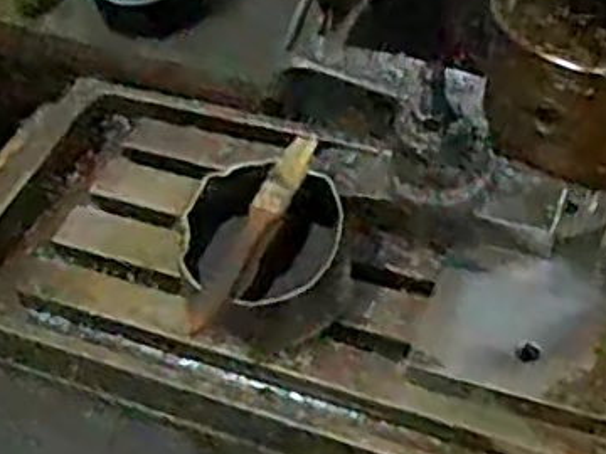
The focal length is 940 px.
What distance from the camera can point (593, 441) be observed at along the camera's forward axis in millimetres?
511

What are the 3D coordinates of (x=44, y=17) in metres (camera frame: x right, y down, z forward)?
(-0.474, -0.385, 1.723)

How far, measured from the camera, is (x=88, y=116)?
29.49 inches

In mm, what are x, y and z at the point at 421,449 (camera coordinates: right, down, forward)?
(67, 125, 526)

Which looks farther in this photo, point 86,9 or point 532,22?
point 86,9

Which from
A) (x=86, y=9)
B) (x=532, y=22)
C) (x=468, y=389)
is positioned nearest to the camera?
(x=532, y=22)

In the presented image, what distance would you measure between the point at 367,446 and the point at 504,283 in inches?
5.09

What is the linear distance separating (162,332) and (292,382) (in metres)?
0.094

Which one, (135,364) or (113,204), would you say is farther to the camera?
(113,204)

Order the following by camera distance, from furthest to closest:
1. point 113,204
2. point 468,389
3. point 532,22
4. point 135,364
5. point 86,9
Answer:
point 86,9
point 113,204
point 135,364
point 468,389
point 532,22

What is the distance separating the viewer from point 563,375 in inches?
20.68

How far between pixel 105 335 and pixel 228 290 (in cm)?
11.7

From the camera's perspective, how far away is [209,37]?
1738 millimetres

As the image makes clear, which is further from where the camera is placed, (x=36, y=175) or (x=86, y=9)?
(x=86, y=9)

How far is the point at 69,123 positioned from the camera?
2.432 ft

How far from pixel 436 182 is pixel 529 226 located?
0.214 feet

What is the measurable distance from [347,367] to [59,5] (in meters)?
1.325

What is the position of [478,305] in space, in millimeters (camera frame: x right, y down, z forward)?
(105, 47, 561)

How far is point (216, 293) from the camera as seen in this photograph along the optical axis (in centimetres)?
54.2

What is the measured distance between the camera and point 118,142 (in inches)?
29.74

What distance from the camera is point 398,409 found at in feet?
1.790

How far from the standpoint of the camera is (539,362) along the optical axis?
0.532 m

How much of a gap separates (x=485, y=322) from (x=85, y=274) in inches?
10.74
